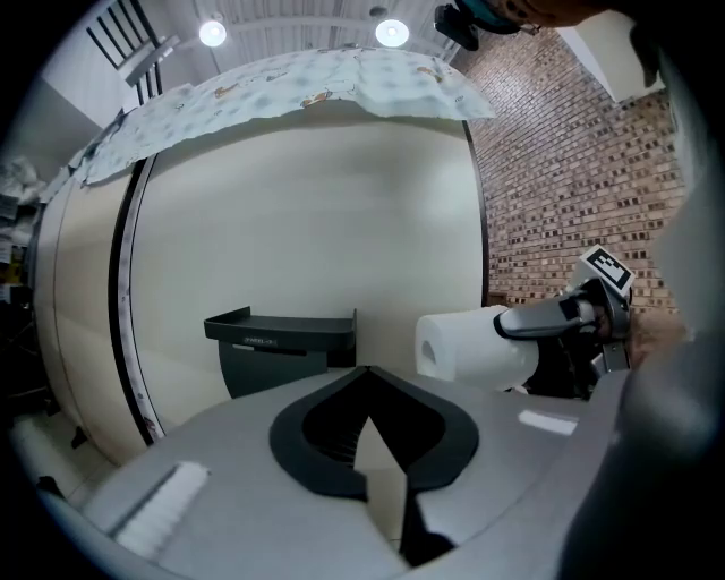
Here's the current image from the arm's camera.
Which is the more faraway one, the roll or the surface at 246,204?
the surface at 246,204
